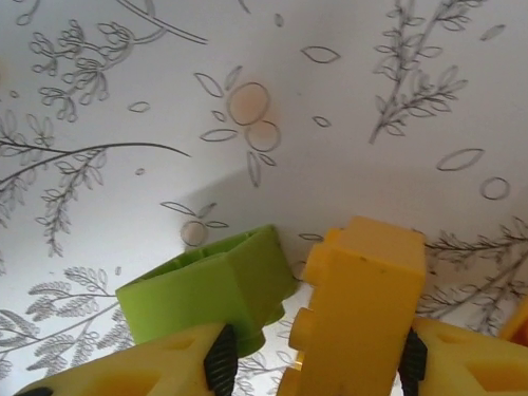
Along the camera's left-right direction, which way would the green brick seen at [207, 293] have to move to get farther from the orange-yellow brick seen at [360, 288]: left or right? Left.
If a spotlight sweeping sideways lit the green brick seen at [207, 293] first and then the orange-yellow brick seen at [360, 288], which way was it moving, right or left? Right.
